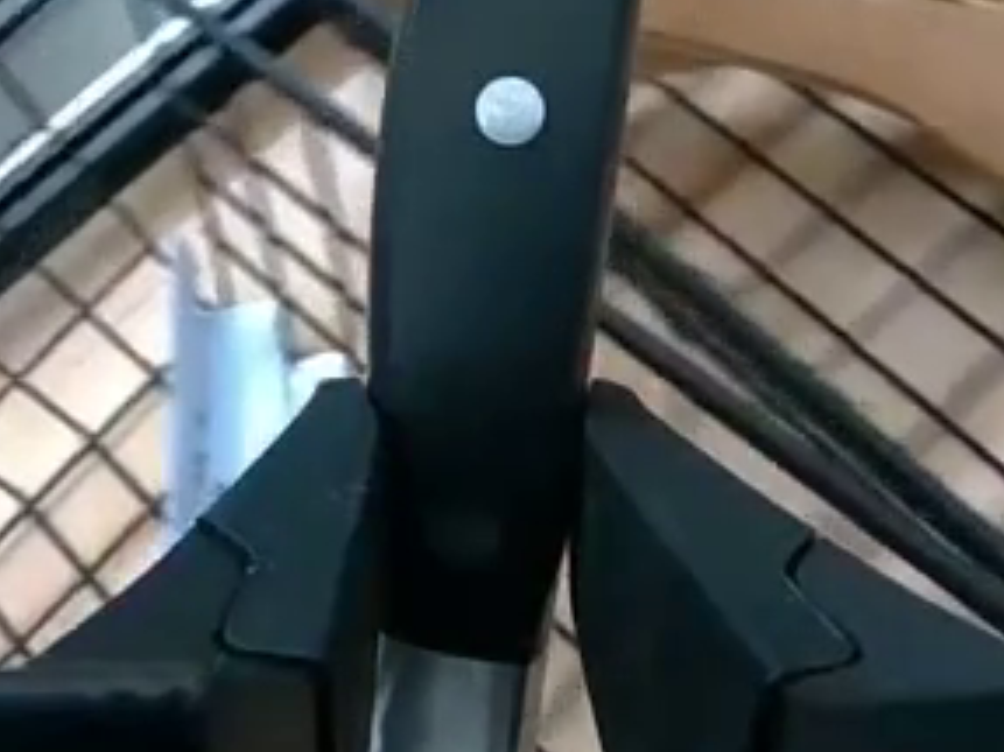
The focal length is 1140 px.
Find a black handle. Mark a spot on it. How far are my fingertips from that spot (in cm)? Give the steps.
Where the fingertips would meet: at (470, 460), depth ~ 11.0 cm
Black handle: at (508, 75), depth ~ 9.5 cm
Forward = object depth - fingertip depth = 9.5 - 11.0 = -1.5 cm
Right of the fingertips ~ 0.2 cm
Down from the fingertips ~ -3.5 cm
Straight-line distance = sqrt(forward**2 + right**2 + down**2) = sqrt((-1.5)**2 + 0.2**2 + (-3.5)**2) = 3.8 cm
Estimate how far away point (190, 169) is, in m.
0.361
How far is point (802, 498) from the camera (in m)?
0.273
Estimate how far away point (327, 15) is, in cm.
37.0
